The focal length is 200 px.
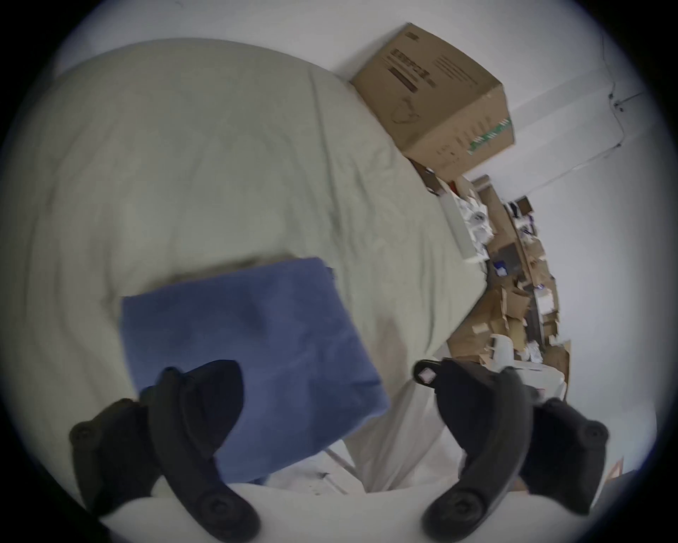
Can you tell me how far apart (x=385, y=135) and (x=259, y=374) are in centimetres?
80.8

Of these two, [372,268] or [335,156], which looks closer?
[372,268]

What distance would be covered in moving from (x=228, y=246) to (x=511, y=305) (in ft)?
5.35

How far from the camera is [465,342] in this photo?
1142 mm

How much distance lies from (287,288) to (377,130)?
2.234 ft

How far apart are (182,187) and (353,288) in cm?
26.4

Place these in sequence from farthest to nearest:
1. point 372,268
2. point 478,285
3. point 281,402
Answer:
point 478,285 → point 372,268 → point 281,402

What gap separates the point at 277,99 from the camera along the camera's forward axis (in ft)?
1.08

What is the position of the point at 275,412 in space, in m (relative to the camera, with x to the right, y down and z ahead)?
(-0.061, 0.134, 0.156)

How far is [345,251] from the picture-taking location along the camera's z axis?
29.9 cm

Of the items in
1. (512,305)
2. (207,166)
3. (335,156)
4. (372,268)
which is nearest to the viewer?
(207,166)

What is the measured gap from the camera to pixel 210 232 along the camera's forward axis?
0.620 feet

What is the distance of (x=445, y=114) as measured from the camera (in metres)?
0.49

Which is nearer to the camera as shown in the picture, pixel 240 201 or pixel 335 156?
pixel 240 201

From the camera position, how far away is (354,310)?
0.28m

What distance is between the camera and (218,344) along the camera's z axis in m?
0.15

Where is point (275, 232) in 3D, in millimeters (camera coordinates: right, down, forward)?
(-79, -50, 238)

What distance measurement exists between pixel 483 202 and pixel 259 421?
1.85 meters

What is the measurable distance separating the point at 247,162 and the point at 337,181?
164 millimetres

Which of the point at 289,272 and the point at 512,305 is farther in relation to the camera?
the point at 512,305

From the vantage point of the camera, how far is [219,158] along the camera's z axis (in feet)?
0.71

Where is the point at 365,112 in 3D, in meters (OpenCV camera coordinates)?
(0.103, -0.626, 0.620)

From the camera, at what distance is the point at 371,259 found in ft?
1.08
